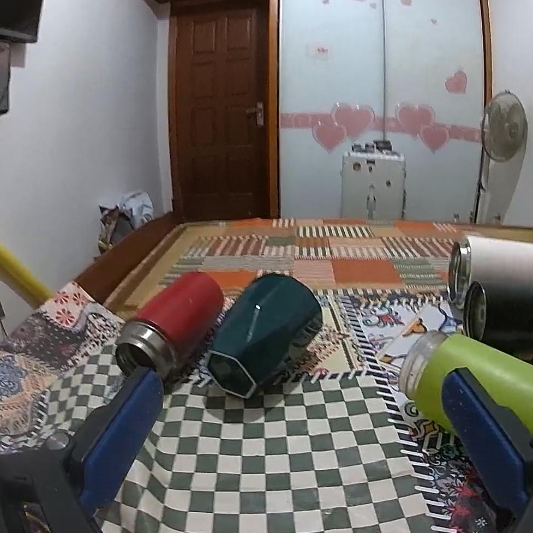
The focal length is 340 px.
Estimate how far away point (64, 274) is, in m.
1.334
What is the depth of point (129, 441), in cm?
8.1
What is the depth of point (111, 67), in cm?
156.8
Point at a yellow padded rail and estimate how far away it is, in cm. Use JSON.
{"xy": [34, 286], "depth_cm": 103.3}
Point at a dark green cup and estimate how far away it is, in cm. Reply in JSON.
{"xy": [273, 320], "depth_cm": 23.8}
